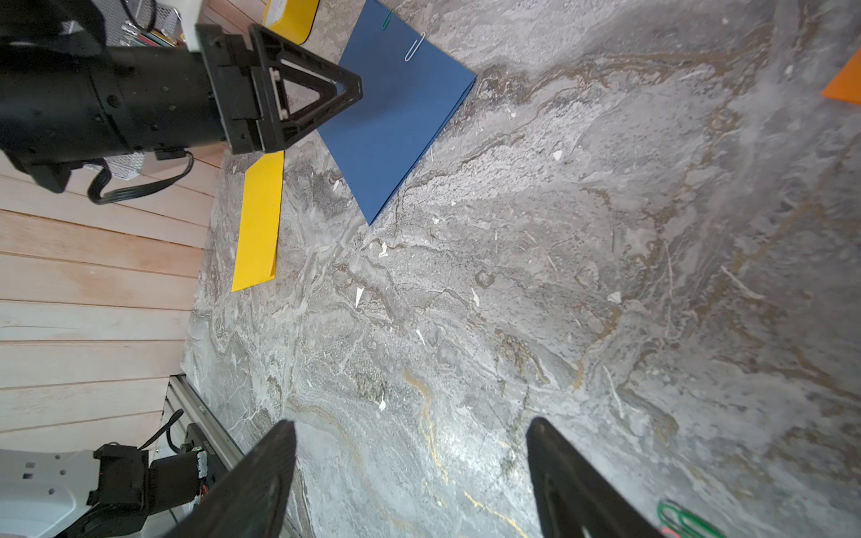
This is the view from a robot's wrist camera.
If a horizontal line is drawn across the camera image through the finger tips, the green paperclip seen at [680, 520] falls below it.
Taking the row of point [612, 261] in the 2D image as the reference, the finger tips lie below it.
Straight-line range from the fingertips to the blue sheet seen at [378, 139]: 28 cm.
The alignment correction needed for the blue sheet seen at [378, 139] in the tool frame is 4 cm to the left and 6 cm up.
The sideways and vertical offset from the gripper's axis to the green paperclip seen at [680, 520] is 12 cm to the right and 6 cm down.
